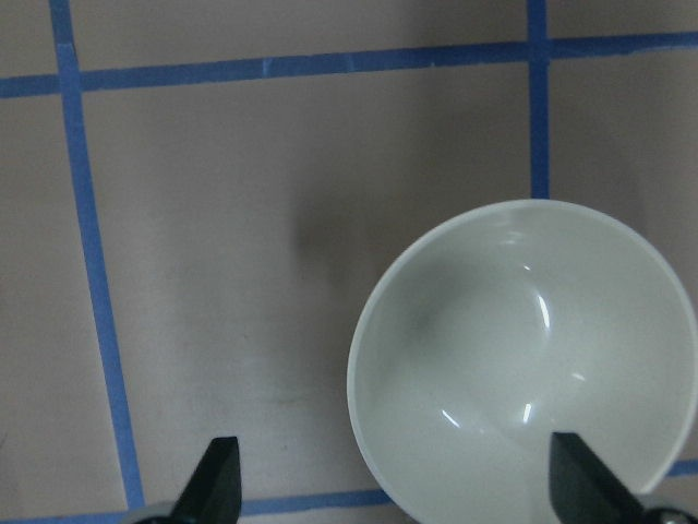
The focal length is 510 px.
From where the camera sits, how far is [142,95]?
0.817ft

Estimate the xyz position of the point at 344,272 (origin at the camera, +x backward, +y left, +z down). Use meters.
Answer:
(-0.269, 0.004, 0.004)

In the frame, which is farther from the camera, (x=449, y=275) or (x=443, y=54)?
(x=449, y=275)

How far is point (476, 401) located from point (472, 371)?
0.02m

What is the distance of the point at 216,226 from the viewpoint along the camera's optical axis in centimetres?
26.2

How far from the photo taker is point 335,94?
25.2 cm

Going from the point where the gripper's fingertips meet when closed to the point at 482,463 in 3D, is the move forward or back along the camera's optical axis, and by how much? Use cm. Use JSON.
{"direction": "forward", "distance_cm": 10.3}

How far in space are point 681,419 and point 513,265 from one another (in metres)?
0.10

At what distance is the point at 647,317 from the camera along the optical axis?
0.23m

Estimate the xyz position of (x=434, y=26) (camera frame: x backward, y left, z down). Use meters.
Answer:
(-0.247, -0.040, -0.116)

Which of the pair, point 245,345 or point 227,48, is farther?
point 245,345

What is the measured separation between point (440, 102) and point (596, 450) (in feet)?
0.62

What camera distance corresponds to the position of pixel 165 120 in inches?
9.91

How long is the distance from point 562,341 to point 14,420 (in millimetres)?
302

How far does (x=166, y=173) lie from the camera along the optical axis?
0.841ft

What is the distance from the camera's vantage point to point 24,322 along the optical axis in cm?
26.8

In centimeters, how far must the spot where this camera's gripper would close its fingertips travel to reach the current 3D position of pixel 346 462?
14.0

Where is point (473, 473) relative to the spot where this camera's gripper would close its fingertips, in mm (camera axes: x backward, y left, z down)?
(-96, -49, 49)

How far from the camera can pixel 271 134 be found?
10.03 inches

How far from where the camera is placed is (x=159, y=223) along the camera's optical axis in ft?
0.86

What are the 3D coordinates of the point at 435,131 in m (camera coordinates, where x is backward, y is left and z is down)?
(-0.257, -0.043, -0.067)

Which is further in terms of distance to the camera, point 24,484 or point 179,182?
point 24,484

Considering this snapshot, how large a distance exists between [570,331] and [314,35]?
200 millimetres

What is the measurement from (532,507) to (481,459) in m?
0.03

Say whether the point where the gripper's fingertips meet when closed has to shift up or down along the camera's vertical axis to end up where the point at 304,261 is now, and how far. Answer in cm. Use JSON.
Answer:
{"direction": "up", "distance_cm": 5.9}
